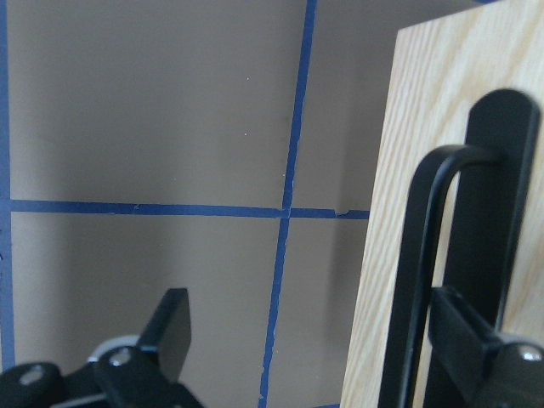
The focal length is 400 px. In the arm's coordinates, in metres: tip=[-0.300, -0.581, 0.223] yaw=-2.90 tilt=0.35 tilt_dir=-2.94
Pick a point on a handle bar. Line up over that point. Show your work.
Handle bar: at (424, 256)
Going straight down, the gripper lands at: (215, 197)
Error right in the picture: about 0.032 m
Error up in the picture: about 0.024 m (measured parallel to the ground, though from here the point appears below the landing spot)
Picture right, in the arm's axes = (cos(yaw), sin(yaw)) = (cos(-2.90), sin(-2.90)) = (-0.971, -0.239)
Picture up, in the arm's axes = (-sin(yaw), cos(yaw)) = (0.239, -0.971)
Move = error right * picture right + error up * picture up = 0.032 * (-0.971, -0.239) + 0.024 * (0.239, -0.971) = (-0.025, -0.031) m
Target = tip + move = (-0.300, -0.581) + (-0.025, -0.031) = (-0.325, -0.612) m
Distance to move = sqrt((-0.025)^2 + (-0.031)^2) = 0.040 m
Lined up before the move (within 0.02 m)? 0.040 >= 0.02, so no
